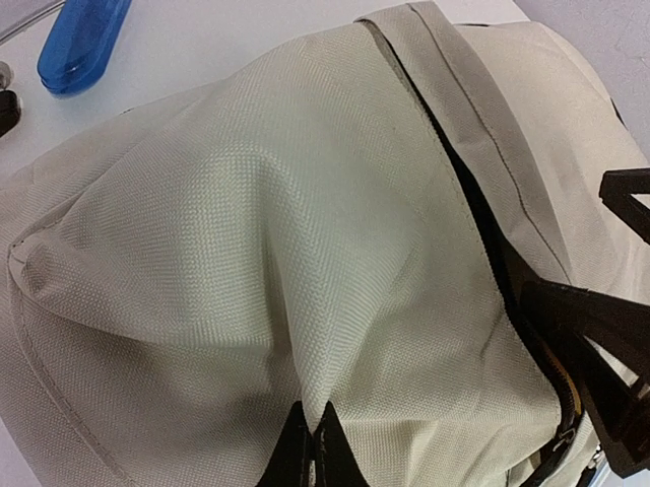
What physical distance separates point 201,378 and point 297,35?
0.297 meters

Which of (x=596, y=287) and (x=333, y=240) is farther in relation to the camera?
(x=596, y=287)

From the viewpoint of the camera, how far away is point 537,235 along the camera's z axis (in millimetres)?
105

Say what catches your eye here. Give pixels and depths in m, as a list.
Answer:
- zipper [486,224]: 0.107 m

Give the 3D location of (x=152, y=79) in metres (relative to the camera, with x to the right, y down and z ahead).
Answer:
(-0.135, -0.130, 0.244)

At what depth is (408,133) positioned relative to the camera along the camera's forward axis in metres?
0.106

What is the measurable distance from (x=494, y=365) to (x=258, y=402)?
76 mm

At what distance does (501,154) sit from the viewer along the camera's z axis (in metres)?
0.107

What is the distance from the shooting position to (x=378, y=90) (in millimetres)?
103

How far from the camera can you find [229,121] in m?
0.082

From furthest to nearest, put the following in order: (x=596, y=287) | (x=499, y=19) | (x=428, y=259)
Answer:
(x=499, y=19) > (x=596, y=287) > (x=428, y=259)

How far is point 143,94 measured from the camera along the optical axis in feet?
0.785

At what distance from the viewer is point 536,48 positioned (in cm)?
14.9

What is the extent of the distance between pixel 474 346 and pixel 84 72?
30.8 centimetres

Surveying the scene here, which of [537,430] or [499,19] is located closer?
[537,430]

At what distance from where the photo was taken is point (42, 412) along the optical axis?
82 millimetres

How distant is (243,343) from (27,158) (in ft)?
0.852

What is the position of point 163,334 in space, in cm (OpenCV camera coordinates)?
(-4.1, 2.6, 8.5)
